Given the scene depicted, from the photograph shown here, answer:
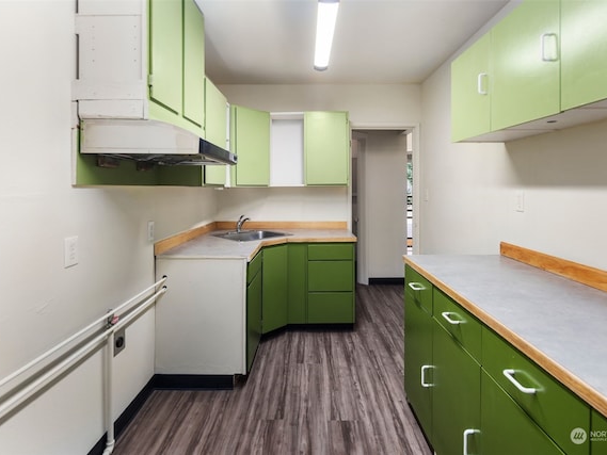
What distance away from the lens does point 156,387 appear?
92.1 inches

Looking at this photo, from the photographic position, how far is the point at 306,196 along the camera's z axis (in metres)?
3.91

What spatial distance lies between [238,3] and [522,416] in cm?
254

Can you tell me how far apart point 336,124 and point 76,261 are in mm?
2636

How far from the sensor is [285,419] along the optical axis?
6.55 ft

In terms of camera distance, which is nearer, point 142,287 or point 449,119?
point 142,287

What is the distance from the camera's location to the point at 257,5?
7.43 feet

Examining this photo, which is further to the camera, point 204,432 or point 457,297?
point 204,432

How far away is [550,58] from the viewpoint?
1.23 meters

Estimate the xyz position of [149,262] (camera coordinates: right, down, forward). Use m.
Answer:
(-0.96, 0.22, 2.23)

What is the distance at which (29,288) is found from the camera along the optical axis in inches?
49.2

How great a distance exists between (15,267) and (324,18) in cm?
190

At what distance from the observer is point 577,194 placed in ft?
5.18

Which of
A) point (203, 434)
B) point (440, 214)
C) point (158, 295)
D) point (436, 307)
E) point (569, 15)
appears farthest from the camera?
point (440, 214)

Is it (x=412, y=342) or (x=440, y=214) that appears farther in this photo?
(x=440, y=214)

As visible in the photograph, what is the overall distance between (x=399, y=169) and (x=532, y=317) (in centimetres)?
397

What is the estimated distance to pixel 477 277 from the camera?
5.09ft

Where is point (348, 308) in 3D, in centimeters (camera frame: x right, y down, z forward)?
(42, 75, 326)

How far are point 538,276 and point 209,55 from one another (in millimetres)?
2967

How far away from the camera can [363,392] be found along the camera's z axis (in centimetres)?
224

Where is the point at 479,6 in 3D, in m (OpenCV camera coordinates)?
(1.15, -1.44, 2.28)

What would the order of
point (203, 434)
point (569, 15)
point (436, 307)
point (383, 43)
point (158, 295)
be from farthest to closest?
point (383, 43) > point (158, 295) > point (203, 434) > point (436, 307) > point (569, 15)

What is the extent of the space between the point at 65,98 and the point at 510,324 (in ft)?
5.91
